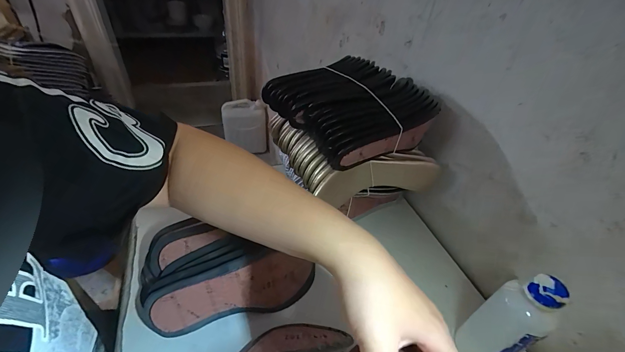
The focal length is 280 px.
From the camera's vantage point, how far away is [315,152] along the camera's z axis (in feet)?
1.327

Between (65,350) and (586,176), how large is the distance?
1.600 ft

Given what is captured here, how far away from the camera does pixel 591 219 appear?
30.4cm

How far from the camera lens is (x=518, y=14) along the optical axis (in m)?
0.327

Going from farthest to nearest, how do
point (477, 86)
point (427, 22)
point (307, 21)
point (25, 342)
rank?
point (307, 21)
point (427, 22)
point (477, 86)
point (25, 342)

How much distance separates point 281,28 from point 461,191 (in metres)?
1.029

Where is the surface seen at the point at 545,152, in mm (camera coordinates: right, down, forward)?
(282, -29, 339)

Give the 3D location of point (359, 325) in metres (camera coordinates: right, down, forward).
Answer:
(0.031, 0.099, 0.187)

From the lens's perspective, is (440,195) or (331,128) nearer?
(331,128)

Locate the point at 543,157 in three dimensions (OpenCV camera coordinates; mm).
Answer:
(281, -23, 341)

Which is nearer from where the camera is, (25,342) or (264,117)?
(25,342)

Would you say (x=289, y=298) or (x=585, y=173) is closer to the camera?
(x=585, y=173)

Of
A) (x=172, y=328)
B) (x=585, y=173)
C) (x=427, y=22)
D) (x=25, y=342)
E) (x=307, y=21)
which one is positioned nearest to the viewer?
(x=25, y=342)

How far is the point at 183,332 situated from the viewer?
379mm

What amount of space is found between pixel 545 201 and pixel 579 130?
3.65 inches

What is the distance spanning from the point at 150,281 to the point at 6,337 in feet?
0.896

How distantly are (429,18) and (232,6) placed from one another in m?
1.458

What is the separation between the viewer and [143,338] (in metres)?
0.369

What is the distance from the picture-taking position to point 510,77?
345 mm

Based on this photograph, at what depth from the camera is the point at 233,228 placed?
0.279 meters

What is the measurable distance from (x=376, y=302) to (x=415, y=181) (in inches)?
11.50

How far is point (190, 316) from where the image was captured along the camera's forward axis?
0.374m

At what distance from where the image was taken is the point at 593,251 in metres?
0.306
